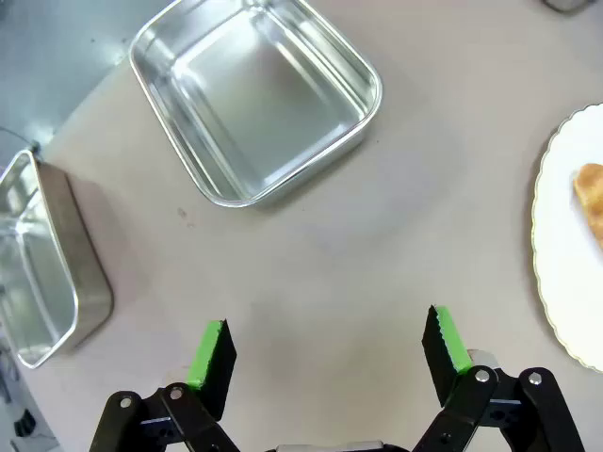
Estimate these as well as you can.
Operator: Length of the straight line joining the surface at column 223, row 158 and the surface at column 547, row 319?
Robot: About 0.270 meters.
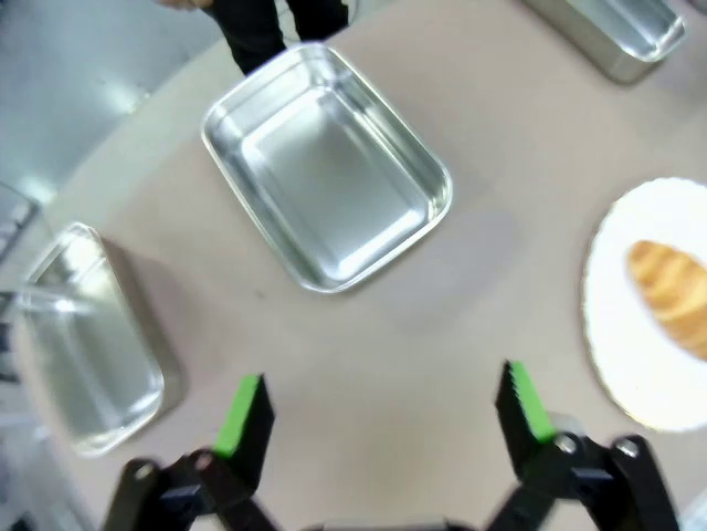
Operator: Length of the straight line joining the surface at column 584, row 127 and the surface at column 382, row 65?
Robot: About 0.196 meters.
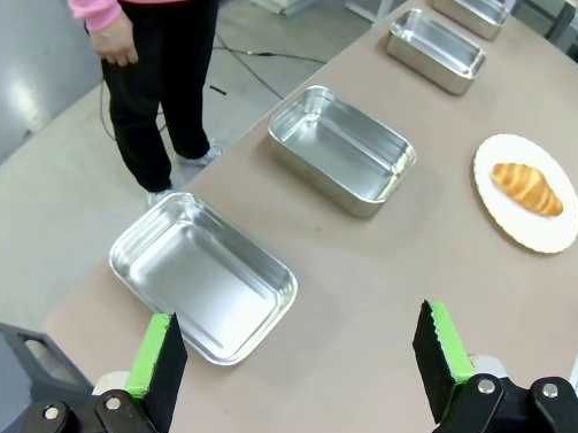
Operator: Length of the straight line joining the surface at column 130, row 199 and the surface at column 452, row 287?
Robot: About 1.298 meters.
